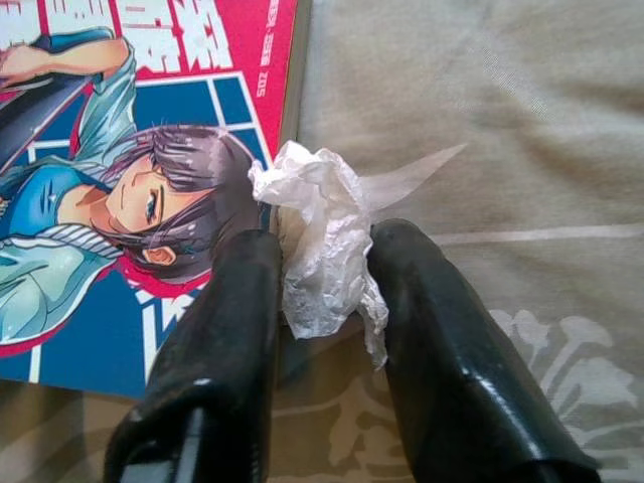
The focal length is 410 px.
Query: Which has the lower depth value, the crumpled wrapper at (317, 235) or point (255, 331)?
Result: point (255, 331)
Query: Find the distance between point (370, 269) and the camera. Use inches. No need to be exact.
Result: about 4 inches
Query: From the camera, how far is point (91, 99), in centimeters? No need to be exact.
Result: about 14 centimeters
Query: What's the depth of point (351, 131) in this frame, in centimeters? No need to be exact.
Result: about 12 centimeters
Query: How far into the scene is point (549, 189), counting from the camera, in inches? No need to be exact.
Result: about 4 inches
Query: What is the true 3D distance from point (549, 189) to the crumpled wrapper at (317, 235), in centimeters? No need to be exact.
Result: about 6 centimeters
